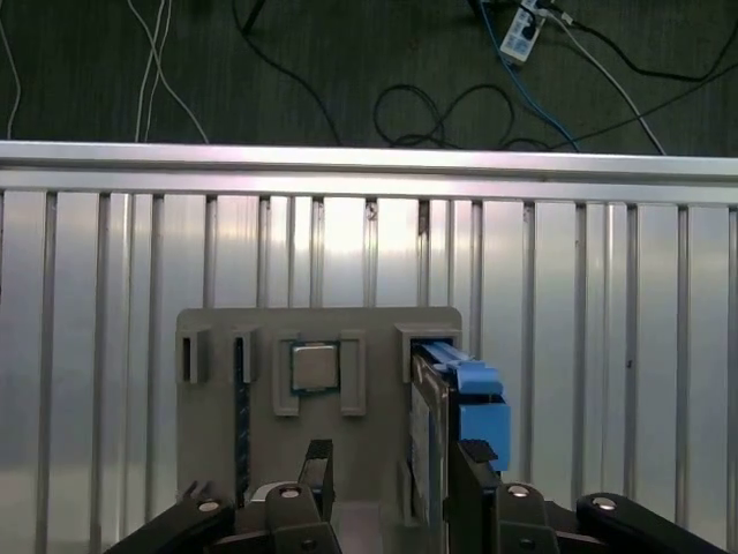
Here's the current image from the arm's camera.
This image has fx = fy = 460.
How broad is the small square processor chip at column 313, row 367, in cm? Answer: 3.2 centimetres
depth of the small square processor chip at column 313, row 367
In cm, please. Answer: 32.3 centimetres
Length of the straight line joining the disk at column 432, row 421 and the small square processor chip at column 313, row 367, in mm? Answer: 128 millimetres
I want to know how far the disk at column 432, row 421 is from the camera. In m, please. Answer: 0.215 metres
